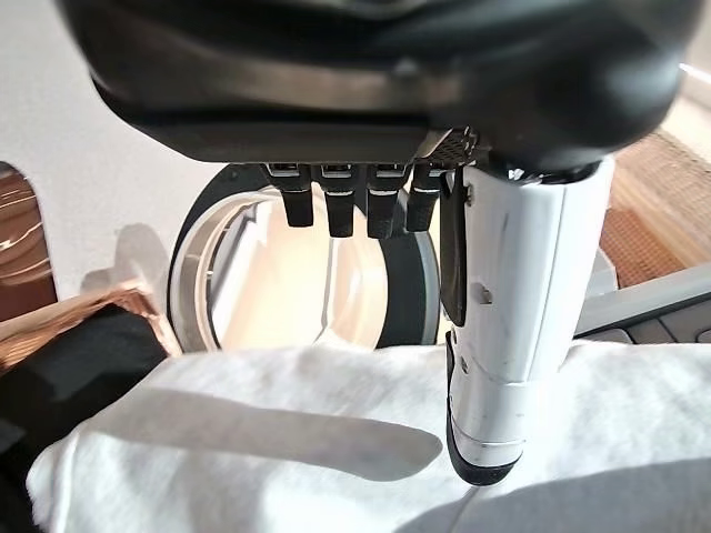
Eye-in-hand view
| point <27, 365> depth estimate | 24 cm |
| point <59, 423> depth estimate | 24 cm |
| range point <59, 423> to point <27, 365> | 4 cm |
